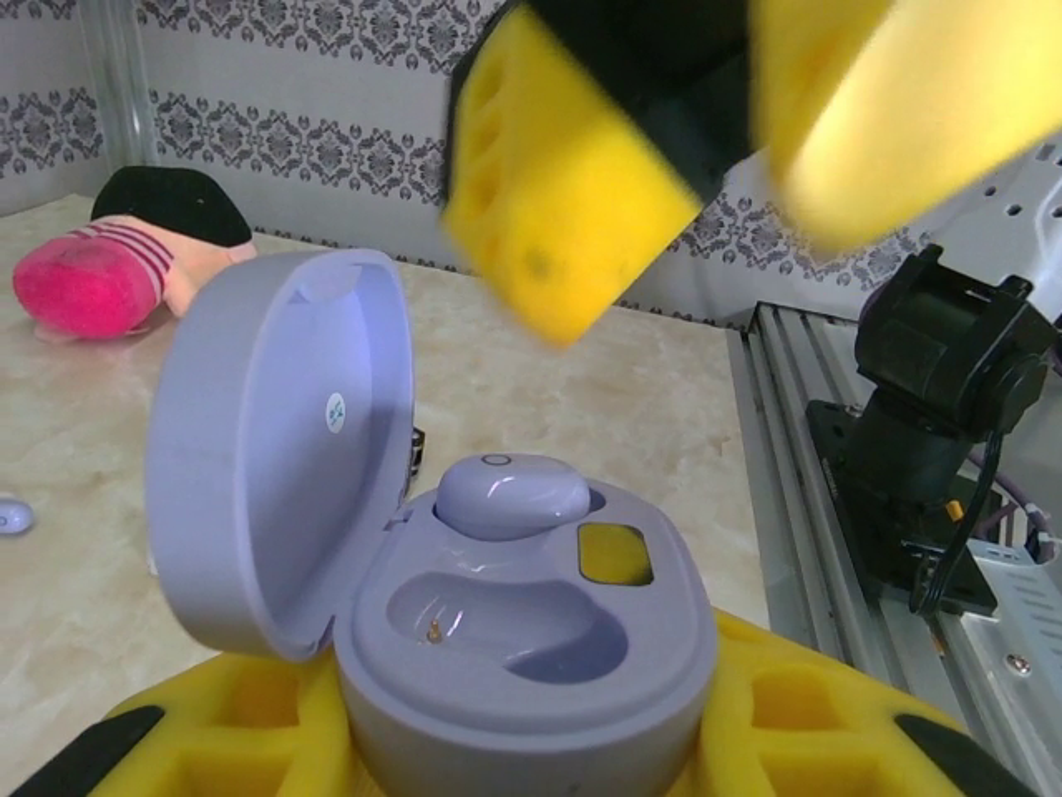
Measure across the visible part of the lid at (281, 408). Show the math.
Actual size ≈ 3.8 cm
Endpoints: (264, 653), (292, 253)
Size in pixels = √((292 − 264)² + (653 − 253)²) = 401 px
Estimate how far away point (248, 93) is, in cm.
70.2
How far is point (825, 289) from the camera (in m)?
0.677
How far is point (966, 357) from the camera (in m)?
0.330
